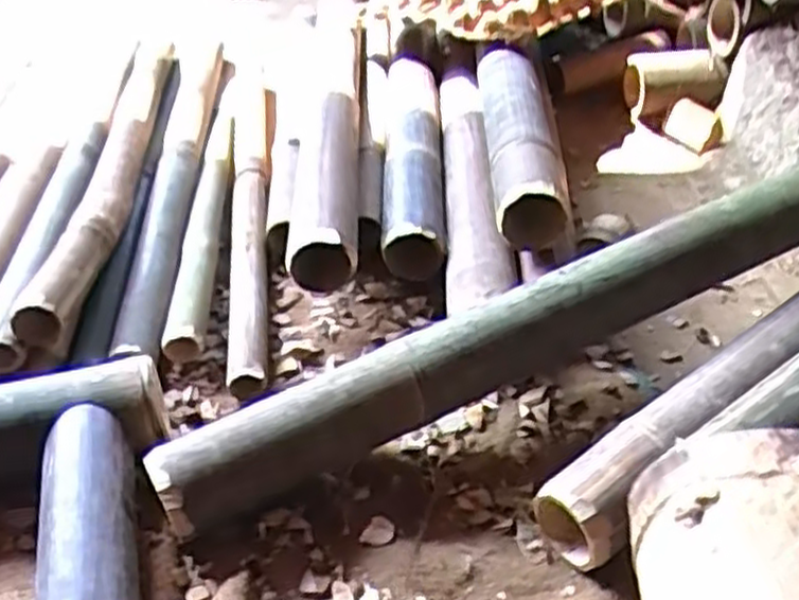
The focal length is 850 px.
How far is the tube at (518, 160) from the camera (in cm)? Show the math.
Edge pixels: (509, 46), (537, 250)
Real span ≈ 22.4 cm
Span in pixels = √((537 - 509)² + (250 - 46)²) = 206 px
Distance from the camera = focal length · real span / span in pixels = 850 · 22.4 / 206 = 92.4 cm
